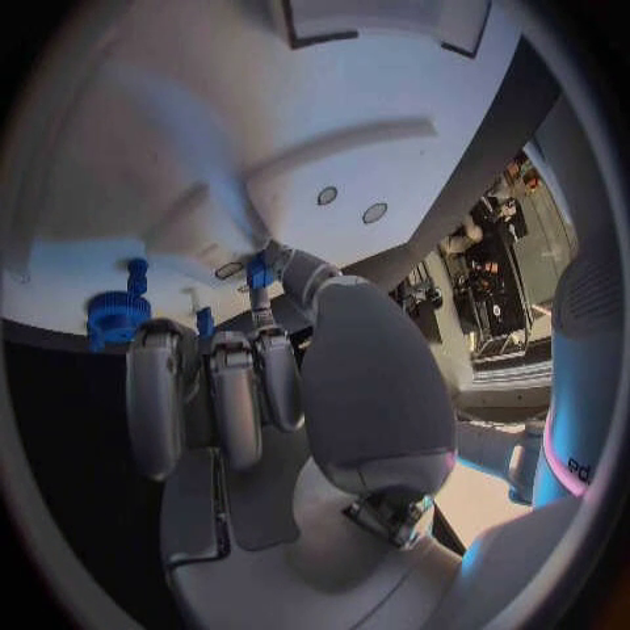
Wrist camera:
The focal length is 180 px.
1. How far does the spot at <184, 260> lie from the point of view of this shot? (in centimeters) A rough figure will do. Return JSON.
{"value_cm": 10}
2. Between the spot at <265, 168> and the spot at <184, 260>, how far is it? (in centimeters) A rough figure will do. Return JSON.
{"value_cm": 7}
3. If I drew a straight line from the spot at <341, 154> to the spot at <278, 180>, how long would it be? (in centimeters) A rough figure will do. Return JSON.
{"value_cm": 3}
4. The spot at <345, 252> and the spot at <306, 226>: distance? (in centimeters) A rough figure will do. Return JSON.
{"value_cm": 7}
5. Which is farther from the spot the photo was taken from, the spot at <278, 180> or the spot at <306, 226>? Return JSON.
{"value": "spot at <306, 226>"}
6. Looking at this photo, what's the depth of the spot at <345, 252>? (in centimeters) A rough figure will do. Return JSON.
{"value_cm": 18}
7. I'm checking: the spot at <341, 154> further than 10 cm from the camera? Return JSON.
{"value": false}
